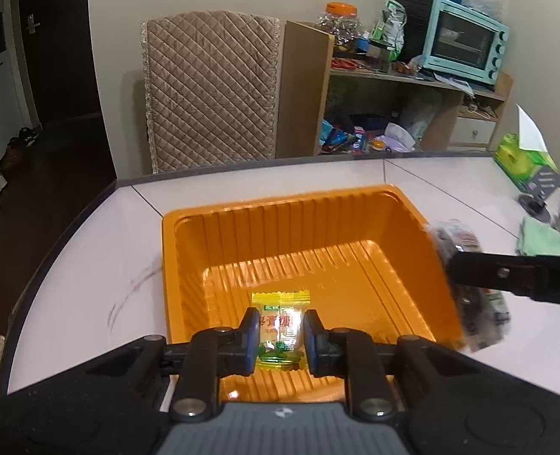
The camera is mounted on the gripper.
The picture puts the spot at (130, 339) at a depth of 27 centimeters.
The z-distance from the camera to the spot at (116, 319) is 29 centimeters.
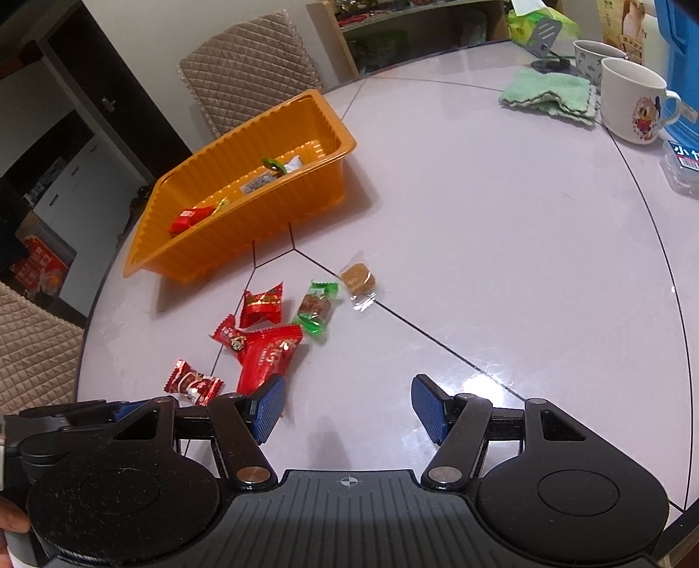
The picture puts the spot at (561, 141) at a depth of 27 centimeters.
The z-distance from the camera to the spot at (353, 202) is 32 centimeters.
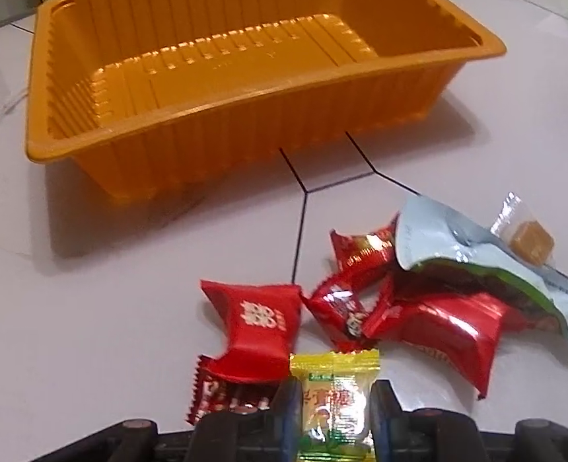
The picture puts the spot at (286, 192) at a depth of 28 centimeters.
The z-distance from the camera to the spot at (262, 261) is 25 centimeters.
